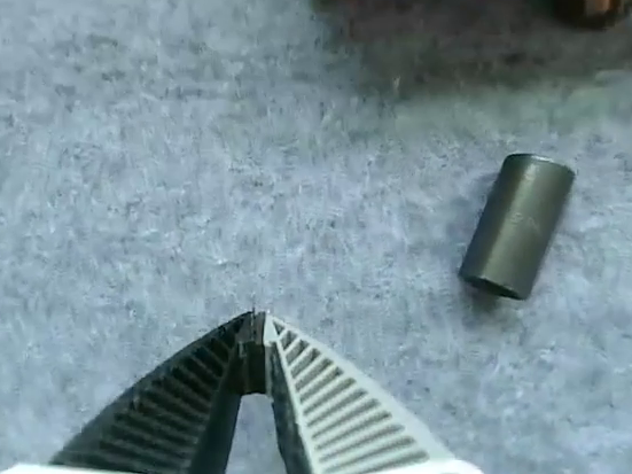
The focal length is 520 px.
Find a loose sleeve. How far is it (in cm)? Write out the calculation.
Position in the image: (515, 227)
Opposite edges: (490, 291), (544, 158)
Apparent span = √((544 − 490)² + (291 − 158)²) = 144 px
True span ≈ 3.3 cm
Distance = focal length × true span / apparent span = 520 × 3.3 / 144 = 11.9 cm
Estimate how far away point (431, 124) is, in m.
0.137
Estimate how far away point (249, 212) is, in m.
0.138
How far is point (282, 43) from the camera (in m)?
0.142
